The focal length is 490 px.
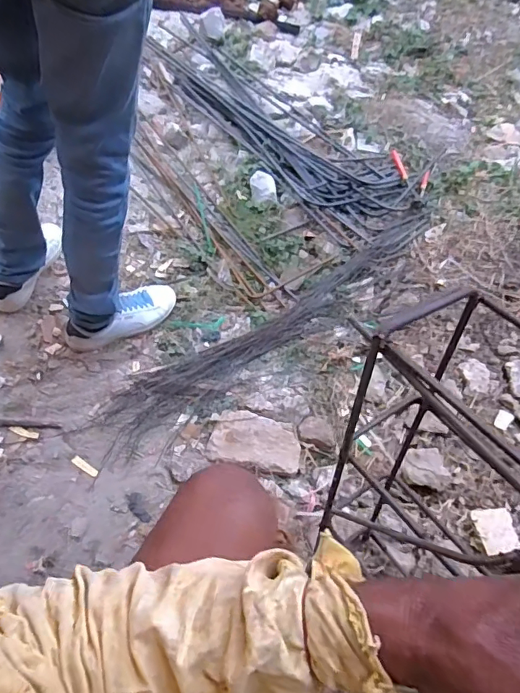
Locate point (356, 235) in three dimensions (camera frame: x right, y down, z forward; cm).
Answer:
(24.9, -28.8, 127.6)

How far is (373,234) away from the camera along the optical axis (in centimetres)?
127.1

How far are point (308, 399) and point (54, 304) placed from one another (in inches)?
24.41

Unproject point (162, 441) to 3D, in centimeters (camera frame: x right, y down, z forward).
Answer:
(-19.6, 19.0, 97.9)

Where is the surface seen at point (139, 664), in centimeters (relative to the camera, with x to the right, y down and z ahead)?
(-5.9, 15.7, 24.1)

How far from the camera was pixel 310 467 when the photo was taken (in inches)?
38.07

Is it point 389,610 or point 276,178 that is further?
point 276,178

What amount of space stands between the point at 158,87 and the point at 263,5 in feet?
2.14

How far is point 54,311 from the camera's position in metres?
1.11

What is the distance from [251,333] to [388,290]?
1.184ft

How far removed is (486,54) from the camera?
177.3 centimetres

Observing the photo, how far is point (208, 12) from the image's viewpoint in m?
1.73

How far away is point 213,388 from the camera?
104.0 centimetres

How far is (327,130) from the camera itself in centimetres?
150.4

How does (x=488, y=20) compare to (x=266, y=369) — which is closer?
(x=266, y=369)

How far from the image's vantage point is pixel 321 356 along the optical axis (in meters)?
1.11

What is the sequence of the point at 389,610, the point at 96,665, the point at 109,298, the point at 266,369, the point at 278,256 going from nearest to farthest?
the point at 389,610
the point at 96,665
the point at 109,298
the point at 266,369
the point at 278,256

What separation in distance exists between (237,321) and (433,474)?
0.53 m

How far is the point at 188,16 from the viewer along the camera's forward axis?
175.1 centimetres

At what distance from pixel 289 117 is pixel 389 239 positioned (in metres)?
0.58

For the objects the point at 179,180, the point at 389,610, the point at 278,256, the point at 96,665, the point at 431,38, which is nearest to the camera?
the point at 389,610

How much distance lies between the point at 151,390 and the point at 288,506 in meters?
0.36
